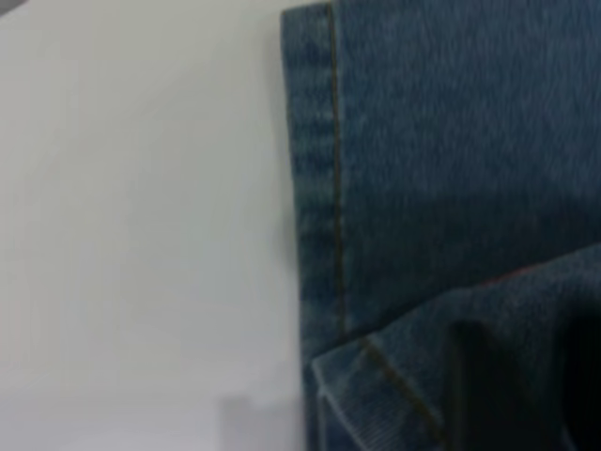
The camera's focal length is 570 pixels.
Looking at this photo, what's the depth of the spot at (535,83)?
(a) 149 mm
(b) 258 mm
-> a
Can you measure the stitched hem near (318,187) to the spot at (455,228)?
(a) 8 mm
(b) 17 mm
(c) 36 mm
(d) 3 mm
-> c
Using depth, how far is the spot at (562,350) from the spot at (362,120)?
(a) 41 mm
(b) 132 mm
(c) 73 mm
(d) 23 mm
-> c
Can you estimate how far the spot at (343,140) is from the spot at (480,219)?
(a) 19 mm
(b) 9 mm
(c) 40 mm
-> c
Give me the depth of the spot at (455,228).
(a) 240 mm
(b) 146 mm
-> b
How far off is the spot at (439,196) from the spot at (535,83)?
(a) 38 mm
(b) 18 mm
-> a
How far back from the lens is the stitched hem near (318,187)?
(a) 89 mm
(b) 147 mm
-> b
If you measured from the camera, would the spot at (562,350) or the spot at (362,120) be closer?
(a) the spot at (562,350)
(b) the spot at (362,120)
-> a
